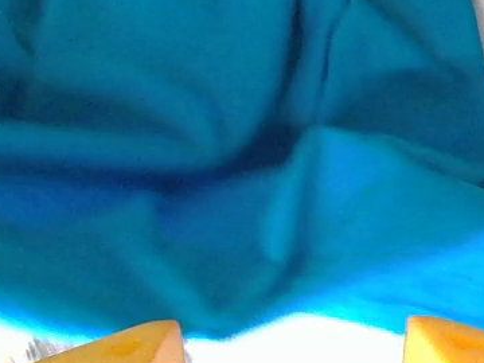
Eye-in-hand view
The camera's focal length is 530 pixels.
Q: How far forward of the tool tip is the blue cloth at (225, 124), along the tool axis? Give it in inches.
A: 6.6
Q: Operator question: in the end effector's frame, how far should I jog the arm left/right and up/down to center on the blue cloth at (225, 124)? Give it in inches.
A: left 1.2; down 1.1
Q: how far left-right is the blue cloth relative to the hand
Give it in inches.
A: left 1.2
